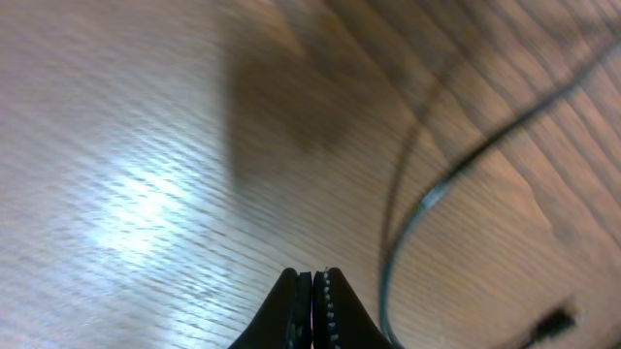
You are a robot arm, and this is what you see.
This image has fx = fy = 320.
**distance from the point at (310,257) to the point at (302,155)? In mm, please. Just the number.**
49

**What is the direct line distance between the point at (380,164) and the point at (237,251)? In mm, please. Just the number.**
74

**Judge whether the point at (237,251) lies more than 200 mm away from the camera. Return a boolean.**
False

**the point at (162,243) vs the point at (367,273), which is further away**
point at (367,273)

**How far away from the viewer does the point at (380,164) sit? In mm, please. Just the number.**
140

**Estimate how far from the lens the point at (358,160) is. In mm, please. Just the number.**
137

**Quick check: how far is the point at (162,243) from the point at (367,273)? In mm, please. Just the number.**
95

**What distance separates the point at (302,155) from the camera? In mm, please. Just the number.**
132

